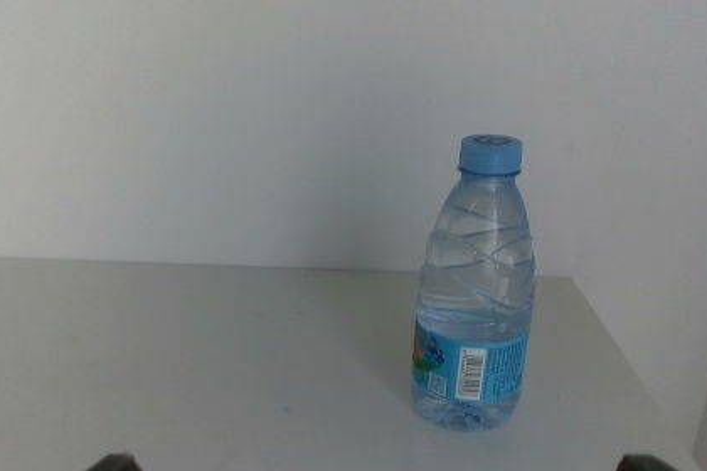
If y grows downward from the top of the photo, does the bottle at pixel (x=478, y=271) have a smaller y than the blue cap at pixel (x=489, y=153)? No.
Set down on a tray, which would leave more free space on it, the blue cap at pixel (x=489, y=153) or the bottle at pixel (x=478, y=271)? The blue cap.
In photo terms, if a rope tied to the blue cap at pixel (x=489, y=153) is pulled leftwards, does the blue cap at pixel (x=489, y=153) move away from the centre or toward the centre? Toward the centre.
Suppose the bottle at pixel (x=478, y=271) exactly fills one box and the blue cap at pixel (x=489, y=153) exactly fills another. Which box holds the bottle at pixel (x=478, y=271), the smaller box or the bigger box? The bigger box.
